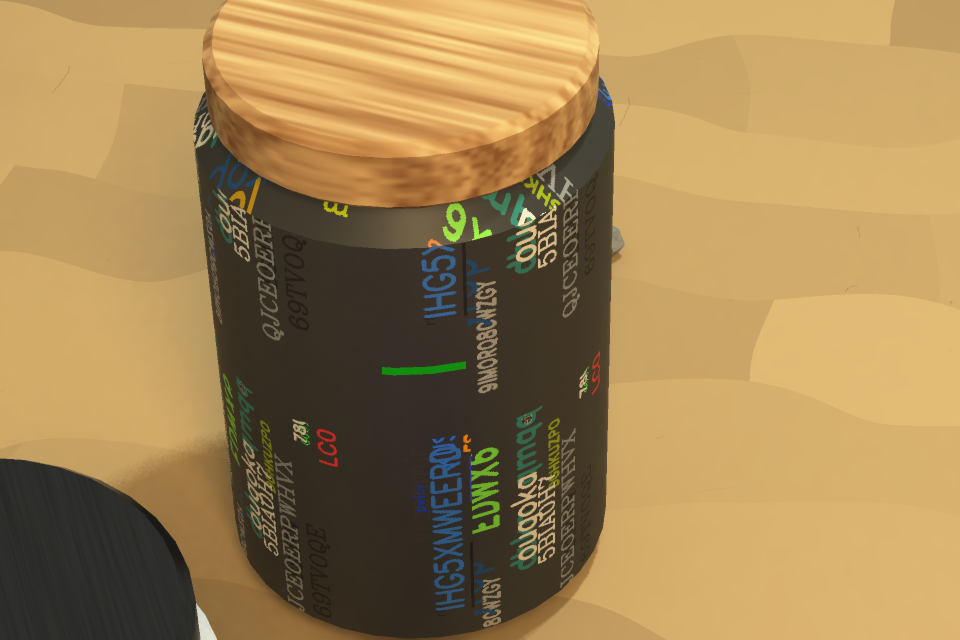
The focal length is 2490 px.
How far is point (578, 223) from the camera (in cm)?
46.8
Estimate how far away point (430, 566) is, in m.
0.503
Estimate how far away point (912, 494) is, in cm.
55.6
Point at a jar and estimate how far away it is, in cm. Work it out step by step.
Location: (410, 300)
Edge pixels: (213, 319), (609, 319)
Size in the image = 609 − 213 = 396 px
Real size ≈ 7.9 cm
Depth = focal length × real size / size in the image = 2490 × 7.9 / 396 = 49.7 cm
